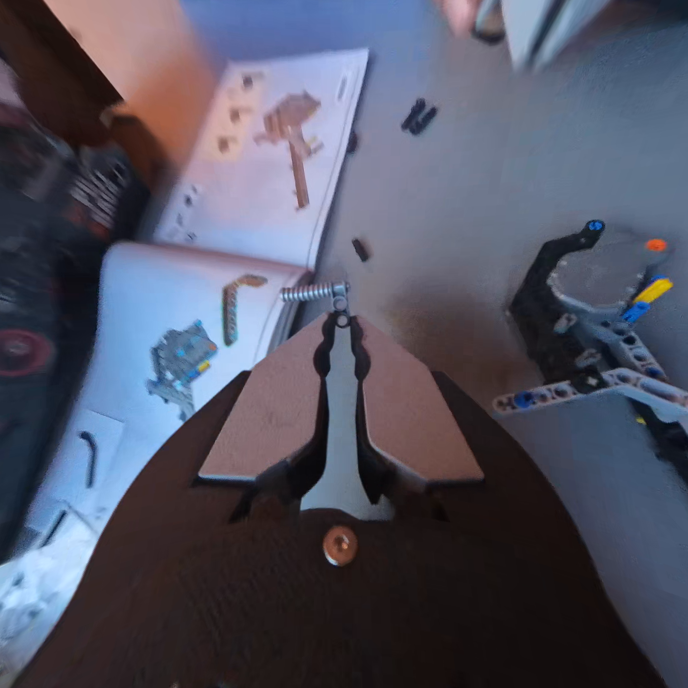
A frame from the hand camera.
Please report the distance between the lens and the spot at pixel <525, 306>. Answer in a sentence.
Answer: The spot at pixel <525, 306> appears at a camera distance of 142 millimetres.
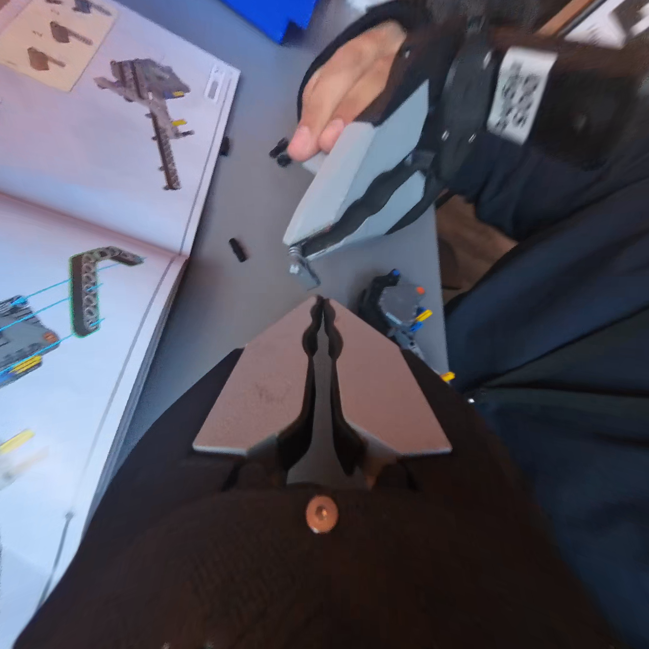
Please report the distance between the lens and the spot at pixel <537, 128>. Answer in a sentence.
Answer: The spot at pixel <537, 128> appears at a camera distance of 155 millimetres.
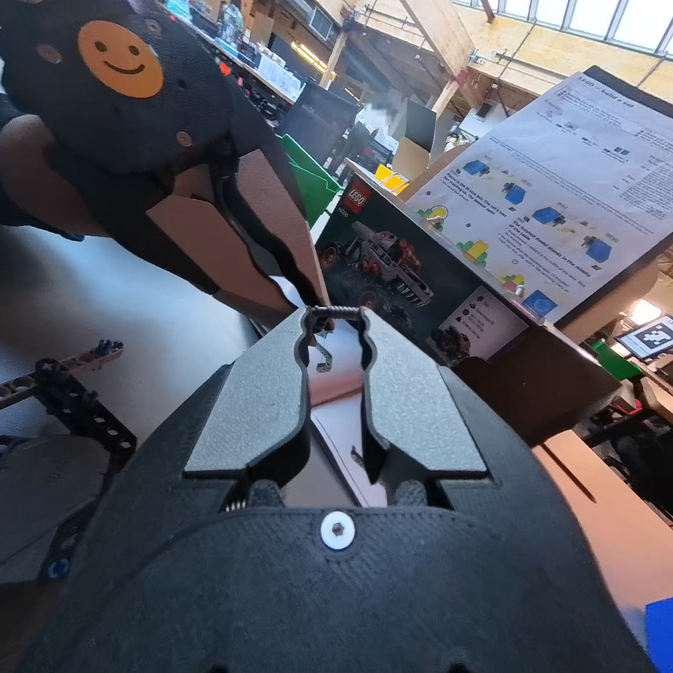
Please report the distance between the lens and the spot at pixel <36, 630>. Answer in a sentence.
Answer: The spot at pixel <36, 630> appears at a camera distance of 99 millimetres.
